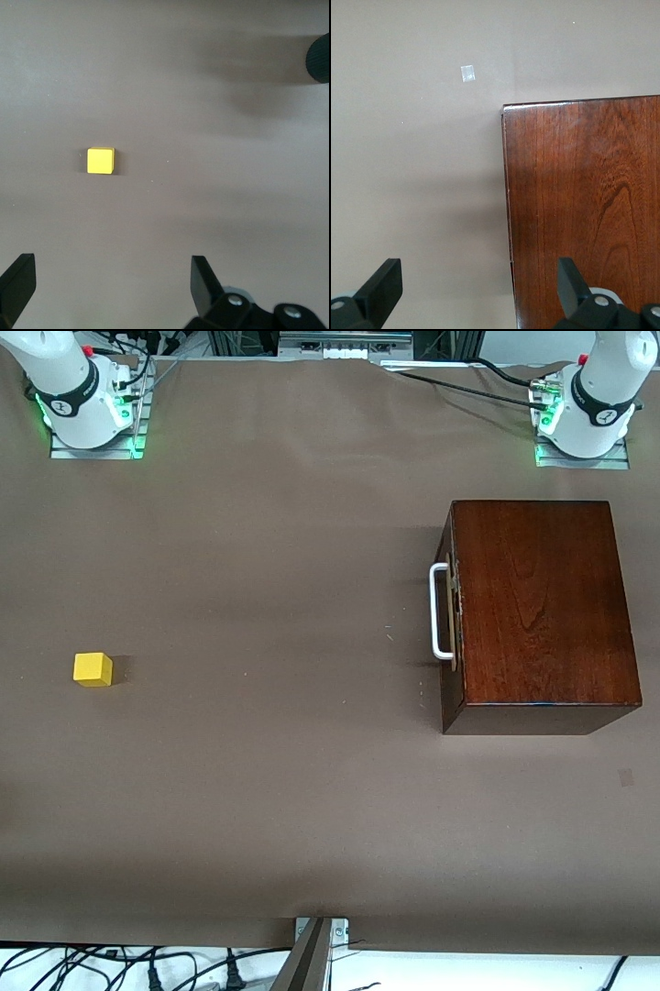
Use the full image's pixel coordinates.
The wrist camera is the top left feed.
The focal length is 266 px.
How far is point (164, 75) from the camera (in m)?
0.548
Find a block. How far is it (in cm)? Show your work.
Pixel: (100, 161)
Endpoints: (86, 160), (114, 160)
Apparent size = 114 - 86 = 28 px
Actual size ≈ 5.6 cm
Depth = focal length × actual size / apparent size = 266 × 5.6 / 28 = 53.2 cm
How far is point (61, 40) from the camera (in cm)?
53.9
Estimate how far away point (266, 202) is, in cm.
59.1
